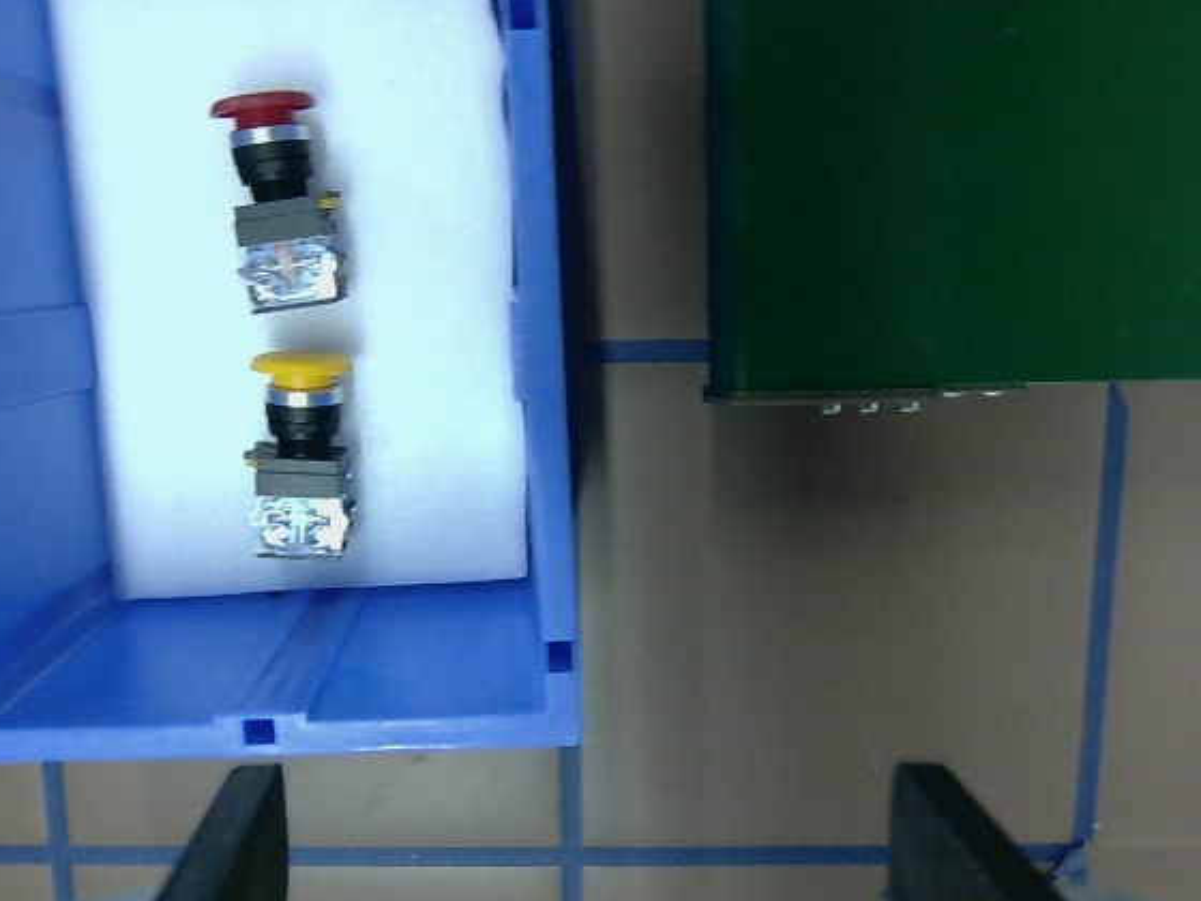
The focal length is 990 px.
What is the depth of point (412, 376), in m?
0.40
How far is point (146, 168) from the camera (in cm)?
39.0
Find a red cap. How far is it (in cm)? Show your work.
Pixel: (273, 106)
Endpoints: (213, 114), (313, 103)
Apparent size = √((313 − 213)² + (114 − 103)²) = 101 px
Real size ≈ 3.8 cm
Depth = focal length × real size ÷ apparent size = 990 × 3.8 ÷ 101 = 37.2 cm
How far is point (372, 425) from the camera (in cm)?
39.9
